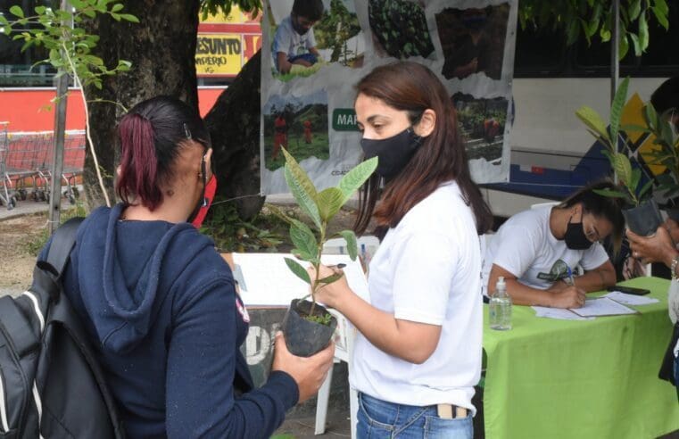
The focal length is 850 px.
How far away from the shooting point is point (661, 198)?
252 inches

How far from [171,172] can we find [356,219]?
93cm

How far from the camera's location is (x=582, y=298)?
391 centimetres

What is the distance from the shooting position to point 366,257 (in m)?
4.00

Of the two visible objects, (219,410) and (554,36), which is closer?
(219,410)

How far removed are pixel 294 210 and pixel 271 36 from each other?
4.97 metres

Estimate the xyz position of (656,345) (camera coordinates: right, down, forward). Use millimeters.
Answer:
(1492, 595, 3982)

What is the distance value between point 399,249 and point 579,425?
6.96 feet

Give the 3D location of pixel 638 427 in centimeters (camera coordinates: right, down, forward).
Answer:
(140, 98, 397)

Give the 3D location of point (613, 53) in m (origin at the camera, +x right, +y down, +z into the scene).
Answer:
(1.70, -1.03, 5.25)

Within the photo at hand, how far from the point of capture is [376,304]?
211cm

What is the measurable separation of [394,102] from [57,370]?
3.37ft

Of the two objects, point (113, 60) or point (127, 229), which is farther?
point (113, 60)

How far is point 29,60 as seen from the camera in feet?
42.3

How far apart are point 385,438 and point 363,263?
1.77m

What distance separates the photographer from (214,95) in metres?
15.2

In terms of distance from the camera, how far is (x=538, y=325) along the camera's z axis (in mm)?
3617

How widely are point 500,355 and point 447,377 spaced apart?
139 centimetres

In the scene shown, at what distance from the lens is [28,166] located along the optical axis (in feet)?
37.4

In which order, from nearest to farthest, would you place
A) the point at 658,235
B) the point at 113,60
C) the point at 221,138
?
the point at 658,235 → the point at 113,60 → the point at 221,138

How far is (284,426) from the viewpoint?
4.75m

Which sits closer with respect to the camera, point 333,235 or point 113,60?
point 333,235

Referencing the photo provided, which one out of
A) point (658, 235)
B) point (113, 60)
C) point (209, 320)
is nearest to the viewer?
point (209, 320)
